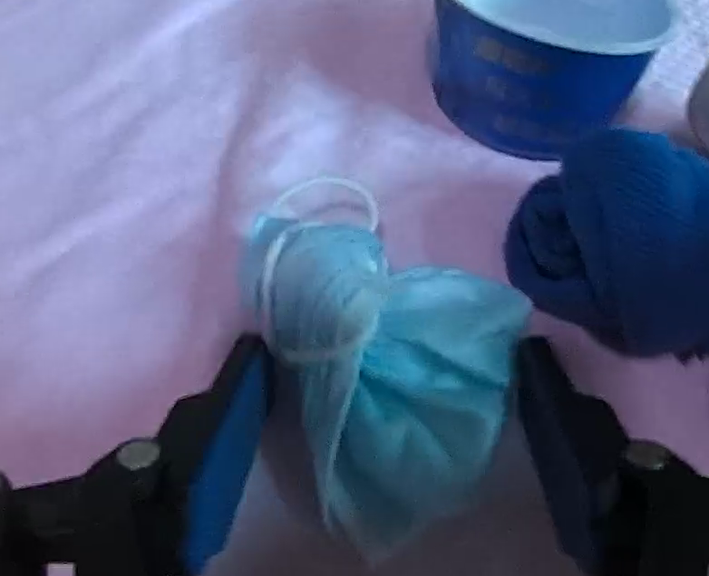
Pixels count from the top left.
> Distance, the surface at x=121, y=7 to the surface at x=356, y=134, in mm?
129mm
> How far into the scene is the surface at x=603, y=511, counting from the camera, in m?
0.069m
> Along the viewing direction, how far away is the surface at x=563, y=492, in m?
0.081m
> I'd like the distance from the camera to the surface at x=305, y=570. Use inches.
4.2in
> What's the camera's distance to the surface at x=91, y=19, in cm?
19.7cm
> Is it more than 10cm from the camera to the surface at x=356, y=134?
Yes
